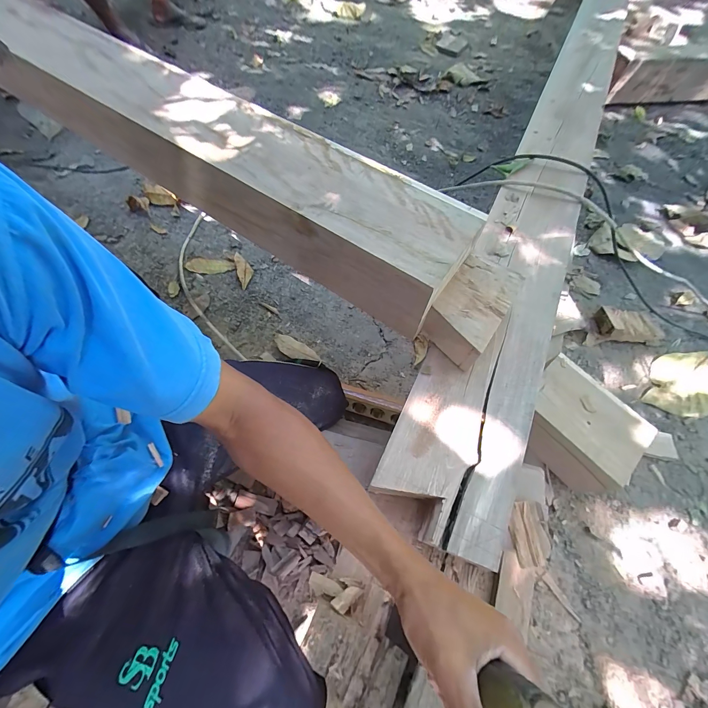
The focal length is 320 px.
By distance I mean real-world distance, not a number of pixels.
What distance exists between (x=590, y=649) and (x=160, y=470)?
0.842 meters

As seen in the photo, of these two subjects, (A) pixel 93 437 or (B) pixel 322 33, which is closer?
(A) pixel 93 437

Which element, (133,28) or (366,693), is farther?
(133,28)

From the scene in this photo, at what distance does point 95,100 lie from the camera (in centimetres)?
56.0

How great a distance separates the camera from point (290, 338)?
0.880 meters

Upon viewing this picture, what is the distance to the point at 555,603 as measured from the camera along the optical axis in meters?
0.638

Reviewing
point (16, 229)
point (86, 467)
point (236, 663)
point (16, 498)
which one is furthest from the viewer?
point (86, 467)

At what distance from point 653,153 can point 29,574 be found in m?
2.163

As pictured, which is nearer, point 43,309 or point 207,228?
point 43,309

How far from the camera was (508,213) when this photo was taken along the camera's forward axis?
67.3cm

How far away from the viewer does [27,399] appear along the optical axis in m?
0.207

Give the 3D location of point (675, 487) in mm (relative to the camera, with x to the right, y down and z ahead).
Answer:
(759, 317, 754)

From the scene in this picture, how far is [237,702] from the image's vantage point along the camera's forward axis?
0.321 metres

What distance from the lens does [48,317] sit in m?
0.188

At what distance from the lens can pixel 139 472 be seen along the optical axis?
16.86 inches

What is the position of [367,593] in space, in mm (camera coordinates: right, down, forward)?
(17, 312, 415)

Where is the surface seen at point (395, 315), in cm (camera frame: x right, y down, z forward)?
(6.5, -5.9, 49.2)

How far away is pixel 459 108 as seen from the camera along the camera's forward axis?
1.511m

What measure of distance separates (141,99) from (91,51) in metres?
0.216

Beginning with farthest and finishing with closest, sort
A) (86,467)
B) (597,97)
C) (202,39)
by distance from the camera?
1. (202,39)
2. (597,97)
3. (86,467)

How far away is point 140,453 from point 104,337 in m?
0.299

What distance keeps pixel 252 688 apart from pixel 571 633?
2.075ft

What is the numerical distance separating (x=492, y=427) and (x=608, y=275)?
3.177 ft
